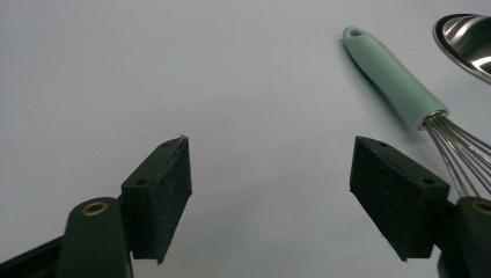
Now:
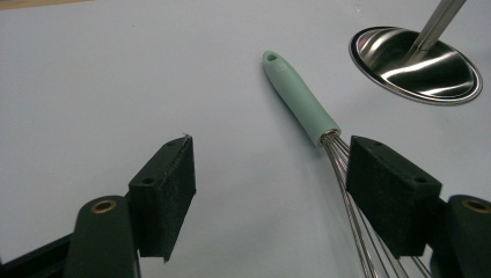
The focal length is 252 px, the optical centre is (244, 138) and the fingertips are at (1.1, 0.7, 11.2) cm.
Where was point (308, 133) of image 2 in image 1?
[403, 116]
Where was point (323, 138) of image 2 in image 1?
[427, 120]
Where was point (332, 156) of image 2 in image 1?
[438, 141]
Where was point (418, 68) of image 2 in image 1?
out of view
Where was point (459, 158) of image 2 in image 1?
out of view
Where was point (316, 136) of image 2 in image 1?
[416, 118]
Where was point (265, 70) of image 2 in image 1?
[346, 46]
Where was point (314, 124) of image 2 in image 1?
[412, 105]
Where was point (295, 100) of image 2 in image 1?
[389, 78]
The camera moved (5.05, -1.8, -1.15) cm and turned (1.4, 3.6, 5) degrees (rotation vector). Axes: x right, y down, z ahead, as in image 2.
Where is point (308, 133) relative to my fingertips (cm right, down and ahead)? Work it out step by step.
Match in image 1: (403, 116)
Lens distortion: small
With the camera's turn undone = (403, 116) rotated by (-1.4, -3.6, -5) degrees = (379, 110)
Disparity in x = 379 - 308 = 71 px
Pixels from centre = 379 - 244 = 135 px
Depth = (focal length * move right - pixels from centre * move ahead) / disparity = (252 * 5.05 - 135 * (-1.15)) / 71 = (1272.6 - (-155.25)) / 71 = 1427.85 / 71 = 20.1 cm
Right of the camera = (x - centre x) * depth / focal length = (308 - 244) * 20.1 / 252 = 5.1 cm
Down from the camera = (y - centre y) * depth / focal length = (133 - 138) * 20.1 / 252 = -0.4 cm
Offset = (right, down, depth) - fingertips = (5.1, -0.4, 20.1) - (1.1, 0.7, 11.2) = (4.0, -1.1, 8.9) cm
Would closing now pinch that exact spot? no
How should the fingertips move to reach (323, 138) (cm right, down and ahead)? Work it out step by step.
Match in image 1: (427, 120)
Lens distortion: small
With the camera's turn undone = (427, 120) rotated by (-1.4, -3.6, -5) degrees = (402, 112)
Disparity in x = 402 - 323 = 79 px
Pixels from centre = 402 - 244 = 158 px
Depth = (focal length * move right - pixels from centre * move ahead) / disparity = (252 * 5.05 - 158 * (-1.15)) / 79 = (1272.6 - (-181.7)) / 79 = 1454.3 / 79 = 18.4 cm
Right of the camera = (x - centre x) * depth / focal length = (323 - 244) * 18.4 / 252 = 5.8 cm
Down from the camera = (y - centre y) * depth / focal length = (138 - 138) * 18.4 / 252 = 0.0 cm
Offset = (right, down, depth) - fingertips = (5.8, 0.0, 18.4) - (1.1, 0.7, 11.2) = (4.7, -0.7, 7.2) cm
Would closing now pinch that exact spot? no
